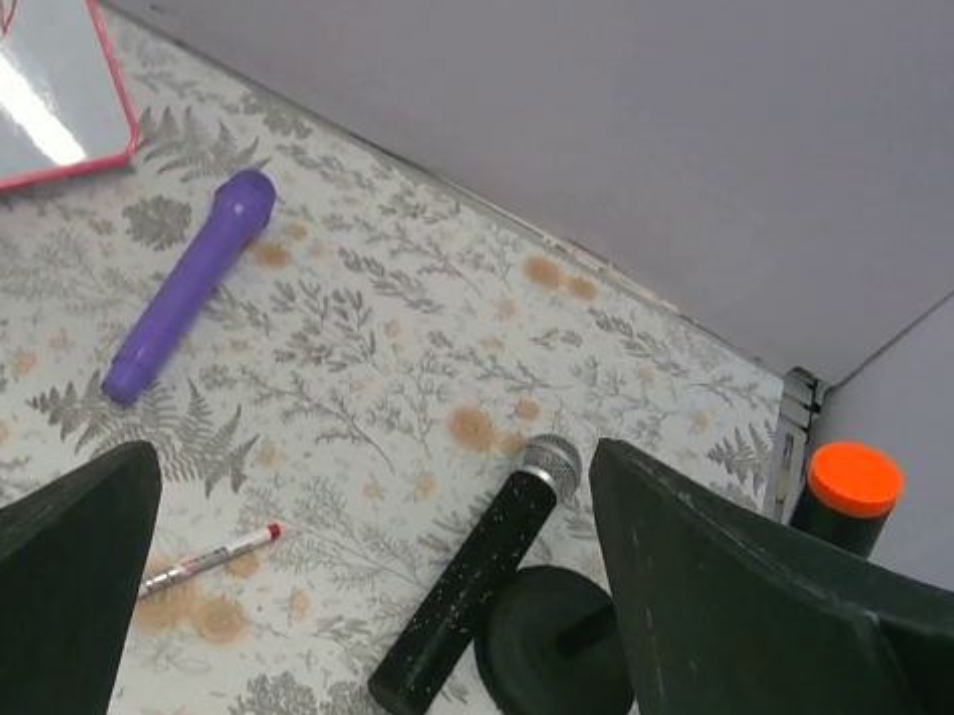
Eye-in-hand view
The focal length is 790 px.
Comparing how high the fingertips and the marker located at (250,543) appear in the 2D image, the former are higher.
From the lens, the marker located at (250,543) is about 50.9 centimeters away.
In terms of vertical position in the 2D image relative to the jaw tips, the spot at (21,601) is further down.
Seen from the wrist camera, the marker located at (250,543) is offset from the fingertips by 8.5 centimeters left.
